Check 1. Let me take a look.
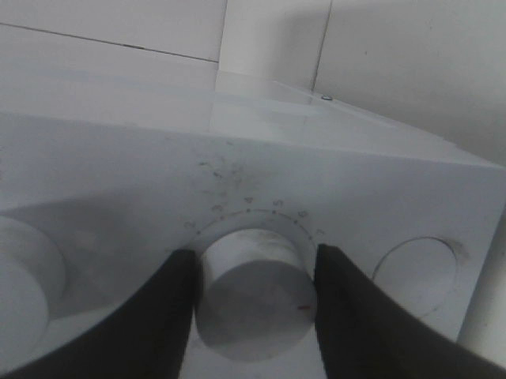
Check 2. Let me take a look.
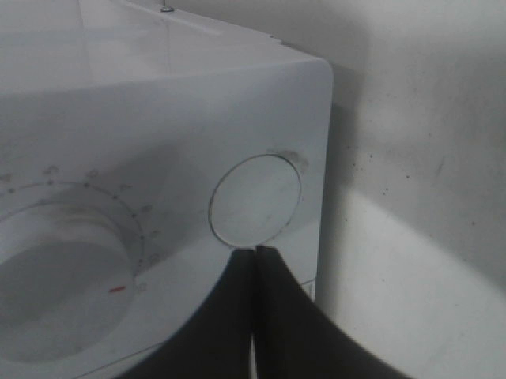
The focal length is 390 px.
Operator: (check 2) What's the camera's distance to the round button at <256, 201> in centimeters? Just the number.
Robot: 13.3
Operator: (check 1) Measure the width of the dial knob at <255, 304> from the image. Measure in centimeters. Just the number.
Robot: 3.3
